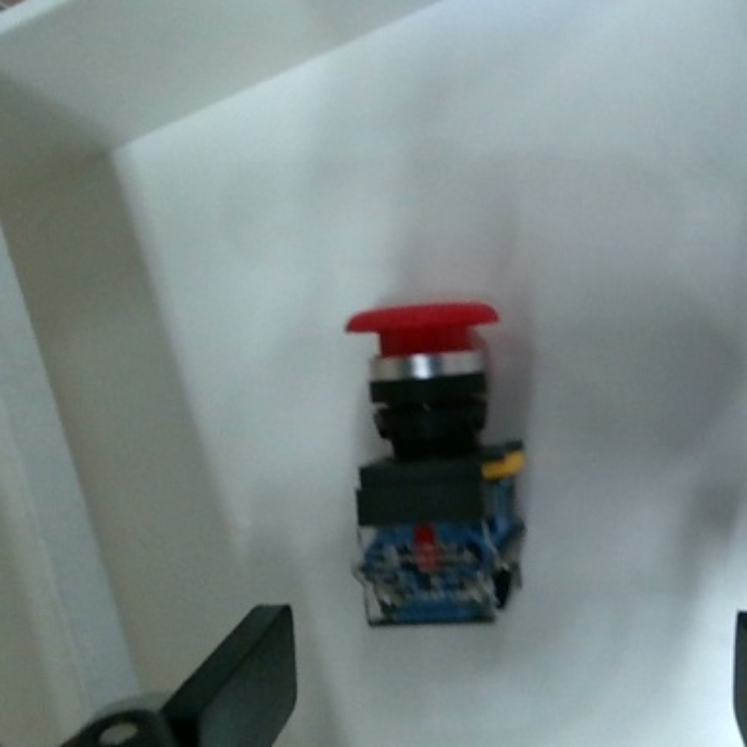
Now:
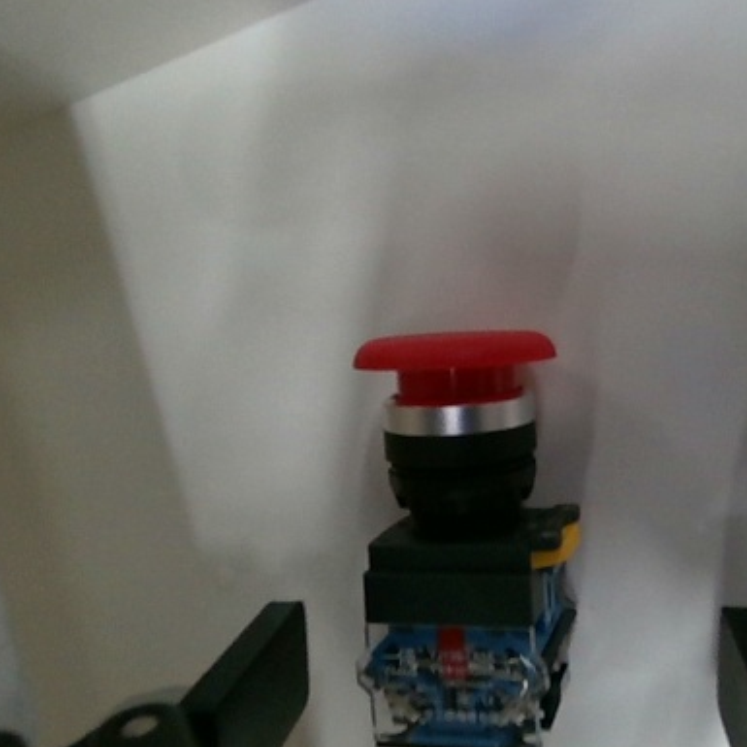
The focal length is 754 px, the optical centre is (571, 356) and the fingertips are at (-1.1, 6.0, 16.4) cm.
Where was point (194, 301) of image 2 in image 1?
[218, 307]
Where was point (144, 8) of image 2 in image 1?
[180, 71]
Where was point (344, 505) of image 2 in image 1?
[340, 461]
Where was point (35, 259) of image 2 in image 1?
[82, 277]
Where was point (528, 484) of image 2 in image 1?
[481, 418]
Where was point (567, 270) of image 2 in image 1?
[509, 260]
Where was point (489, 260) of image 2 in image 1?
[451, 260]
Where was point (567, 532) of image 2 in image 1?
[511, 454]
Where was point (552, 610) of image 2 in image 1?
[504, 520]
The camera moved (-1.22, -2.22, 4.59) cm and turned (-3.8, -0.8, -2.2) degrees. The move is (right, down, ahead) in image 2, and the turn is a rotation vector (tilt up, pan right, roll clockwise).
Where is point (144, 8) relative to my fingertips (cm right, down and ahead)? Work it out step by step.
Same point in image 1: (180, 71)
Lens distortion: small
Without the rotation = (180, 71) rotated by (3.8, 0.8, 2.2) degrees = (195, -1)
Parallax in x = 195 - 144 = 51 px
Pixels from centre = 195 - 571 = -376 px
Depth = (focal length · move right - pixels from centre · move ahead) / parallax = (754 · (-1.22) - (-376) · 4.59) / 51 = (-919.88 - (-1725.84)) / 51 = 805.96 / 51 = 15.8 cm
Right of the camera = (x - centre x) · depth / focal length = (144 - 571) · 15.8 / 754 = -8.9 cm
Down from the camera = (y - centre y) · depth / focal length = (8 - 356) · 15.8 / 754 = -7.3 cm
From the fingertips = (right, down, depth) - fingertips = (-8.9, -7.3, 15.8) - (-1.1, 6.0, 16.4) = (-7.8, -13.3, -0.6) cm
Would the fingertips close on that exact spot? no
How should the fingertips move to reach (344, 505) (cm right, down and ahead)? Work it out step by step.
Same point in image 1: (340, 461)
Lens distortion: small
Without the rotation = (340, 461) rotated by (3.8, 0.8, 2.2) degrees = (350, 401)
Parallax in y = 401 - 505 = -104 px
Pixels from centre = 401 - 356 = 45 px
Depth = (focal length · move down - pixels from centre · move ahead) / parallax = (754 · (-2.22) - 45 · 4.59) / (-104) = (-1673.88 - 206.55) / (-104) = -1880.43 / (-104) = 18.1 cm
Right of the camera = (x - centre x) · depth / focal length = (344 - 571) · 18.1 / 754 = -5.4 cm
Down from the camera = (y - centre y) · depth / focal length = (505 - 356) · 18.1 / 754 = 3.6 cm
From the fingertips = (right, down, depth) - fingertips = (-5.4, 3.6, 18.1) - (-1.1, 6.0, 16.4) = (-4.3, -2.4, 1.7) cm
Would the fingertips close on that exact spot? no
